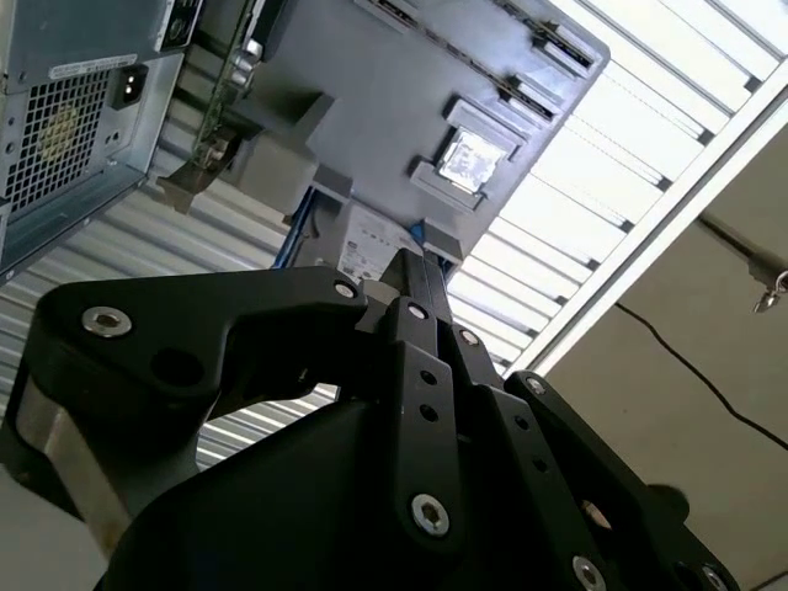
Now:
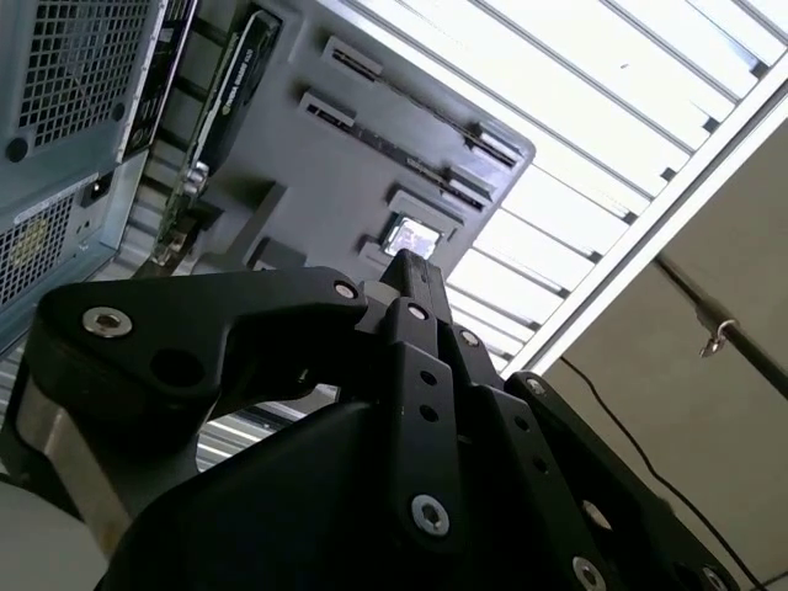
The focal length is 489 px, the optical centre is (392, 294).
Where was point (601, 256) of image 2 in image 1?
[670, 183]
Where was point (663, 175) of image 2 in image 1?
[746, 86]
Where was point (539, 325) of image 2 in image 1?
[598, 264]
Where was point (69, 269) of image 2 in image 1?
[97, 184]
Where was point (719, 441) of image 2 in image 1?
[737, 427]
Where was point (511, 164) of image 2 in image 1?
[586, 65]
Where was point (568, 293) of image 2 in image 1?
[631, 227]
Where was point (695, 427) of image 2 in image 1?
[712, 413]
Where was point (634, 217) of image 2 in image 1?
[710, 136]
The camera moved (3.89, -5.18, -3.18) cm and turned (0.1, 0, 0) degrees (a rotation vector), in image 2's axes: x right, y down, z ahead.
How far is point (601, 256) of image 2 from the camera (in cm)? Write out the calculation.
Same point in image 1: (670, 183)
Lens distortion: small
Without the rotation = (670, 183) rotated by (-0.1, 0, 0) degrees = (670, 184)
Parallax in y = 184 - 256 = -72 px
Pixels from centre = 184 - 294 = -110 px
Depth = (focal length * move down - pixels from centre * move ahead) / parallax = (489 * (-5.18) - (-110) * (-3.18)) / (-72) = (-2533.02 - 349.8) / (-72) = -2882.82 / (-72) = 40.0 cm
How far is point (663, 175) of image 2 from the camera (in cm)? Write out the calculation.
Same point in image 1: (746, 86)
Lens distortion: small
Without the rotation = (746, 86) rotated by (-0.1, 0, 0) degrees = (746, 87)
Parallax in y = 87 - 175 = -88 px
Pixels from centre = 87 - 294 = -207 px
Depth = (focal length * move down - pixels from centre * move ahead) / parallax = (489 * (-5.18) - (-207) * (-3.18)) / (-88) = (-2533.02 - 658.26) / (-88) = -3191.28 / (-88) = 36.3 cm
